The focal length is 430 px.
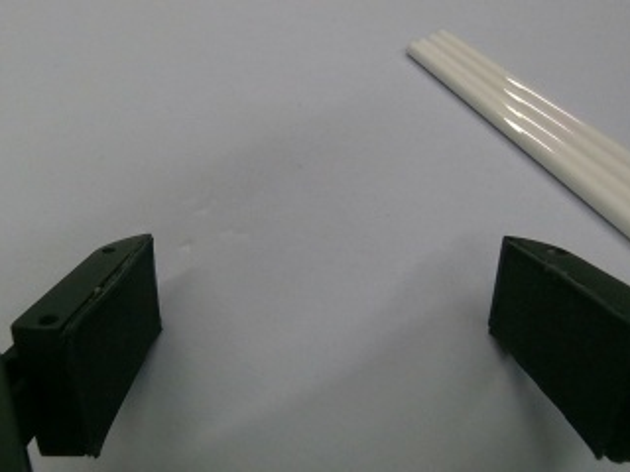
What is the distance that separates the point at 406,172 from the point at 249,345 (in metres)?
0.066

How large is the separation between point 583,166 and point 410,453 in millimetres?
96

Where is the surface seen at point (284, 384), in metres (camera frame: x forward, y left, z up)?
(0.095, 0.007, -0.033)

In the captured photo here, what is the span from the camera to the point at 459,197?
0.122 meters

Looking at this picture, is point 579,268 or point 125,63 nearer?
point 579,268

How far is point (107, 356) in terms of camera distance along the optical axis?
63 millimetres

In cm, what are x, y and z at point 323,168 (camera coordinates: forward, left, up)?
(12.4, -0.2, 2.0)

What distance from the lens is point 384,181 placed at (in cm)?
12.3

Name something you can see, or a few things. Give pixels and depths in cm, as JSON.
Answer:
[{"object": "white chopsticks", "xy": [579, 156], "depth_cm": 13.0}]

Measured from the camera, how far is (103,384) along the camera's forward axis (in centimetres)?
6.2

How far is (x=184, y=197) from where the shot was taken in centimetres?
11.6

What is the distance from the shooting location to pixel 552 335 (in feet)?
0.245

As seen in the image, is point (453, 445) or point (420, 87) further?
point (420, 87)

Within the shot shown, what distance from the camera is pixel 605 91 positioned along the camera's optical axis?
147mm

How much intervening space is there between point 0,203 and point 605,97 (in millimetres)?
188

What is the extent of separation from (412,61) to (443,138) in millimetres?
34

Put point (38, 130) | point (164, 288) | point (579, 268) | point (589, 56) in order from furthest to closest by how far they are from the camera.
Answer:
point (589, 56), point (38, 130), point (164, 288), point (579, 268)

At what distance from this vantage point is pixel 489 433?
3.68 inches
